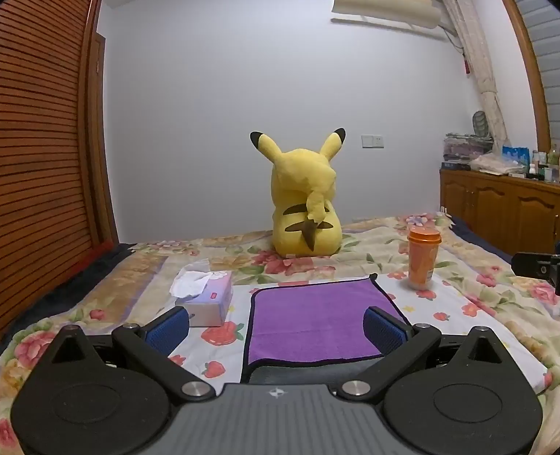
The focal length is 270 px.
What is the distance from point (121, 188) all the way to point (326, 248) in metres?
1.649

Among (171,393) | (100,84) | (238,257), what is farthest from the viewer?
(100,84)

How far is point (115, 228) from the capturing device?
1.787 m

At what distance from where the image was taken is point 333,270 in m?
0.752

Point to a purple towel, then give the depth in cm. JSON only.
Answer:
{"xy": [313, 318], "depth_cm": 48.5}

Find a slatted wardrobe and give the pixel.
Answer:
(31, 157)

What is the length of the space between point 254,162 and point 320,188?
1.073m

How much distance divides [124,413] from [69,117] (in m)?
1.038

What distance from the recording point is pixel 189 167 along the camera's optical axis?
1767mm

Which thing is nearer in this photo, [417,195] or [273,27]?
[273,27]

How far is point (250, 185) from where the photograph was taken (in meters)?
1.824

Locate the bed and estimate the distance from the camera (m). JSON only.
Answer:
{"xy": [494, 296], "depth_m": 0.480}

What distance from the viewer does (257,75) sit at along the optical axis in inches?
65.13

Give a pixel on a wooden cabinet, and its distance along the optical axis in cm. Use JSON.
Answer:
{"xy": [505, 208], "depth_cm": 116.7}

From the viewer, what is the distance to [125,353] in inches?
2.85

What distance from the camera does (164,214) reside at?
72.14 inches

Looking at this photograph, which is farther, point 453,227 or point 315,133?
point 315,133

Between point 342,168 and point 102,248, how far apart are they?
1545 mm

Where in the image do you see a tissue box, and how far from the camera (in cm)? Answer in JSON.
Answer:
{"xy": [206, 298], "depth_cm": 47.8}

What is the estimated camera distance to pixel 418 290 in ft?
1.823

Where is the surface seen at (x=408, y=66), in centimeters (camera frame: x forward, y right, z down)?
(166.1, 99.4, -127.3)

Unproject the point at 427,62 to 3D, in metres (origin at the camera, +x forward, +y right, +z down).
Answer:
(1.645, 1.179, -1.356)

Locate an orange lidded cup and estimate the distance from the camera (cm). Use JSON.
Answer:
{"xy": [423, 261], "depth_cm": 53.7}
